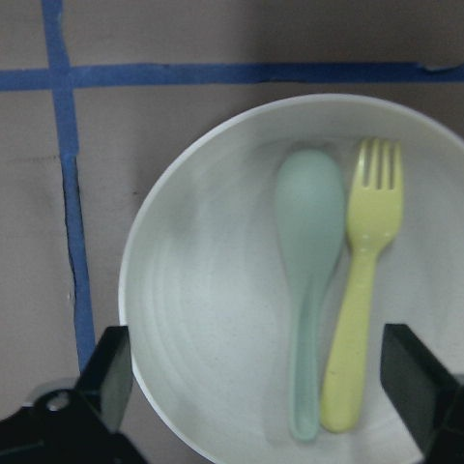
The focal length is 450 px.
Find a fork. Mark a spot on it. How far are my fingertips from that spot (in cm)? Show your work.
Where the fingertips would meet: at (256, 340), depth ~ 15.9 cm
Fork: at (361, 291), depth ~ 23.0 cm
Forward = object depth - fingertip depth = 23.0 - 15.9 = 7.1 cm
Right of the fingertips ~ 5.8 cm
Down from the fingertips ~ -0.8 cm
Straight-line distance = sqrt(forward**2 + right**2 + down**2) = sqrt(7.1**2 + 5.8**2 + (-0.8)**2) = 9.2 cm
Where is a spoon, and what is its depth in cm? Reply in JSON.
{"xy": [307, 251], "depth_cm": 22.6}
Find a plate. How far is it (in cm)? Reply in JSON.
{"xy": [207, 320], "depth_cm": 24.3}
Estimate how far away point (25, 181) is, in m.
0.23
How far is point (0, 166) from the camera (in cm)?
22.5
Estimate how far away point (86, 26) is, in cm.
21.4
